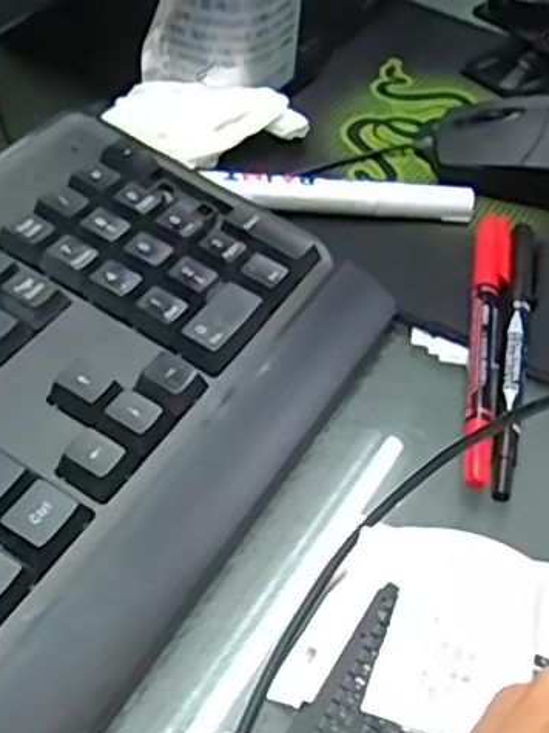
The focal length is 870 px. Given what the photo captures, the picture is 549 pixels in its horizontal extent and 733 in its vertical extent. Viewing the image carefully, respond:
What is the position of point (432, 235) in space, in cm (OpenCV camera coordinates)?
(7.1, -5.9, 39.0)

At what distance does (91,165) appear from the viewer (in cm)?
34.0

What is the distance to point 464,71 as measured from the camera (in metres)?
0.48

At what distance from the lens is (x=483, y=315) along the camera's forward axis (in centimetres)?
33.9

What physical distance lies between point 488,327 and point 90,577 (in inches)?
7.01

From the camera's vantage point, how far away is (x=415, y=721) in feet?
0.73

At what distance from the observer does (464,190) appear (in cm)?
38.5

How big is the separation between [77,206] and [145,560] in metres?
0.14

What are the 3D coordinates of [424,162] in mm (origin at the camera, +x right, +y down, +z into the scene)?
(73, -99, 422)

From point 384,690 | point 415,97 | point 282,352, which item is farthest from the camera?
point 415,97

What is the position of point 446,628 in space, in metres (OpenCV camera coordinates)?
(0.047, 0.072, 0.234)

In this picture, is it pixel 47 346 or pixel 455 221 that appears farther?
pixel 455 221

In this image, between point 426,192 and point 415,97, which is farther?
point 415,97

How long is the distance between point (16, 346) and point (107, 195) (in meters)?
0.08

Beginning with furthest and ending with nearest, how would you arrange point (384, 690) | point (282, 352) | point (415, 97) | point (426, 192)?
1. point (415, 97)
2. point (426, 192)
3. point (282, 352)
4. point (384, 690)

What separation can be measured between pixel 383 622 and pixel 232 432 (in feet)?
0.27

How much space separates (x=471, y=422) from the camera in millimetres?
306

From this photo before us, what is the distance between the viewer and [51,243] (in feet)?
1.02

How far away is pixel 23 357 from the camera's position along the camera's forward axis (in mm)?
287

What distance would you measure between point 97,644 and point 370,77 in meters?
0.34

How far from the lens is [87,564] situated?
25.0 centimetres

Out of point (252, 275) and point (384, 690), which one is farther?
point (252, 275)

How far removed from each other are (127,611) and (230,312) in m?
0.11
